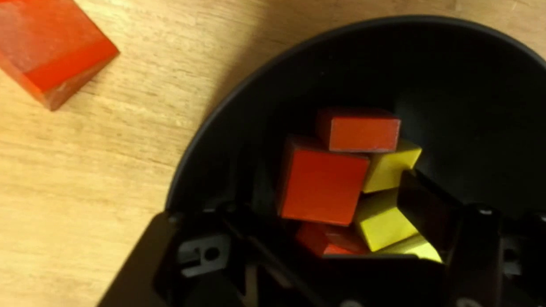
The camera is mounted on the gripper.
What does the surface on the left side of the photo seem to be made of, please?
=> Light-coloured wood
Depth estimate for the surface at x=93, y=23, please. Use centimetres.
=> Looks like 14.9 centimeters.
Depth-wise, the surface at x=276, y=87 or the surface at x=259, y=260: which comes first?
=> It's the surface at x=259, y=260.
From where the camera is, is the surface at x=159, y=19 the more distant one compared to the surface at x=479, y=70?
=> yes
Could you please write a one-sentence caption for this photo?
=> Red and yellow blocks sit in a round black container, with another red block outside it.
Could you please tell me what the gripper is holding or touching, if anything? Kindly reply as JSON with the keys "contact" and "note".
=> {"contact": "unclear", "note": "The dark gripper fingers are close to the blocks in the black container, but a grasp can't be confirmed from this view."}
